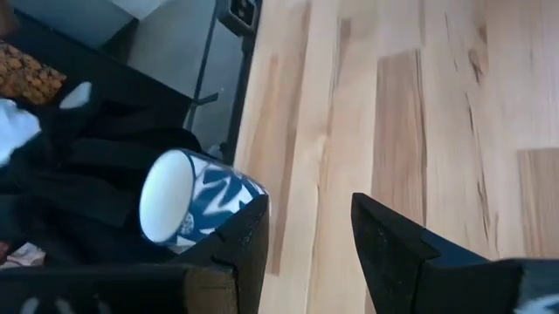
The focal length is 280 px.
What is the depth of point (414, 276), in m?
0.063
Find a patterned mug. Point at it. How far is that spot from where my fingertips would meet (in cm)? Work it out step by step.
Where the fingertips would meet: pixel (312, 205), depth ~ 10.9 cm
Patterned mug: pixel (196, 191), depth ~ 22.1 cm
Ahead = object depth - fingertip depth = 22.1 - 10.9 = 11.2 cm
Right of the fingertips ~ -7.9 cm
Down from the fingertips ~ 0.9 cm
Straight-line distance = sqrt(ahead**2 + right**2 + down**2) = sqrt(11.2**2 + (-7.9)**2 + 0.9**2) = 13.7 cm
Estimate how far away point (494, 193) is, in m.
0.190
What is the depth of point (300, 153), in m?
0.301
